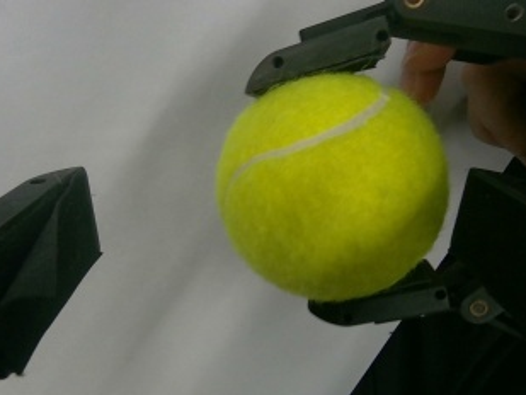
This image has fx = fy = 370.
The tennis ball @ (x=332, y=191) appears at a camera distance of 3.4 in.
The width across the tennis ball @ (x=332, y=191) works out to 2.4 in.
